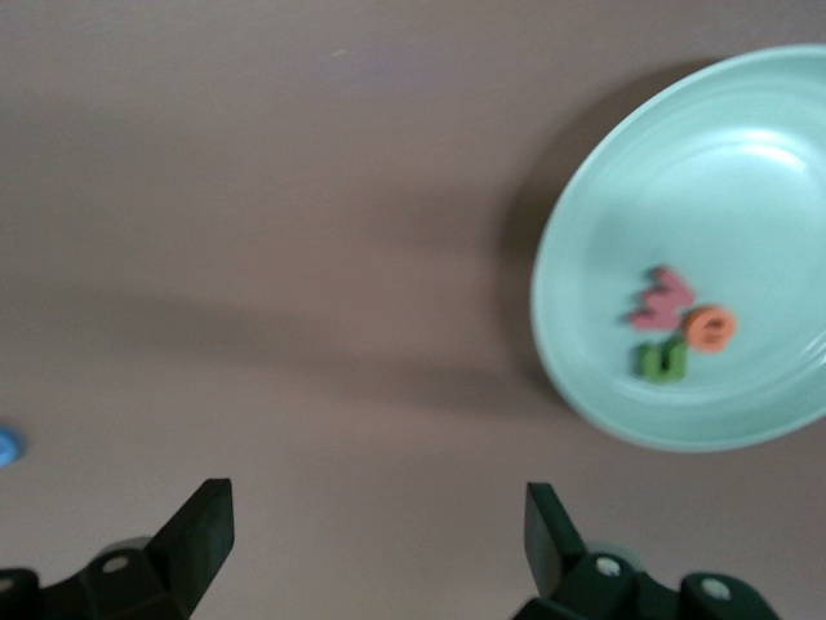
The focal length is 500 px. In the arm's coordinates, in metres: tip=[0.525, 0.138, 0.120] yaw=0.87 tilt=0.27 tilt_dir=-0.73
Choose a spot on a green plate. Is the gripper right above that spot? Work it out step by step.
Green plate: pixel (724, 182)
Going straight down, the gripper lands at: (396, 336)
Offset right in the image ≈ 0.161 m
Offset up in the image ≈ 0.084 m
Image right, in the arm's axes = (cos(yaw), sin(yaw)) = (cos(0.87), sin(0.87)) = (0.645, 0.764)
Image up, in the arm's axes = (-sin(yaw), cos(yaw)) = (-0.764, 0.645)
Move = offset right × image right + offset up × image up = 0.161 × (0.645, 0.764) + 0.084 × (-0.764, 0.645) = (0.040, 0.177) m
New position = tip + move = (0.525, 0.138) + (0.040, 0.177) = (0.565, 0.315) m
Length of the move = √(0.040² + 0.177²) = 0.181 m
Lined up (within 0.02 m)? 0.181 ≥ 0.02, so no
